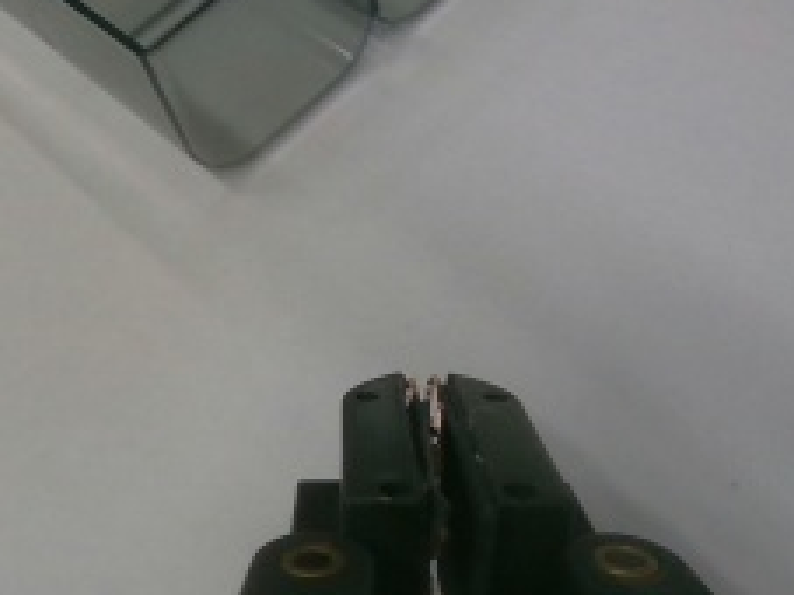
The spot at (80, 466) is 0.0 cm above the table.
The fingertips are 4.4 cm off the table.
